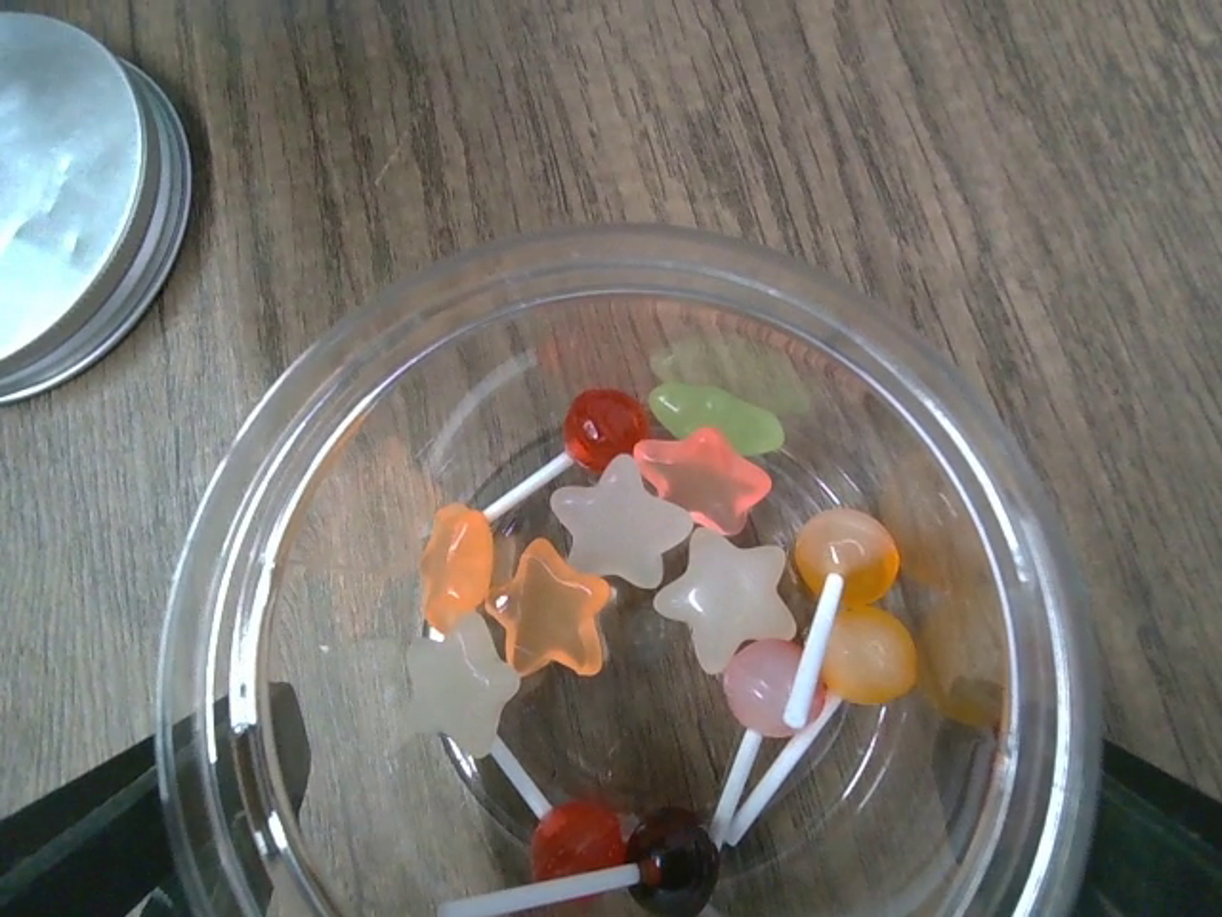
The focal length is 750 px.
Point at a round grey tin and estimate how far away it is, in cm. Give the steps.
Pixel: (96, 161)
Endpoints: (95, 42), (95, 360)
Size in pixels = 360 - 42 = 318 px
True size ≈ 6.5 cm
Depth = focal length × true size / size in pixels = 750 × 6.5 / 318 = 15.3 cm
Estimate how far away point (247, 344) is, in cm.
14.6
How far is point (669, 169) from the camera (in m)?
0.143
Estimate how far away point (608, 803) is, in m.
0.120
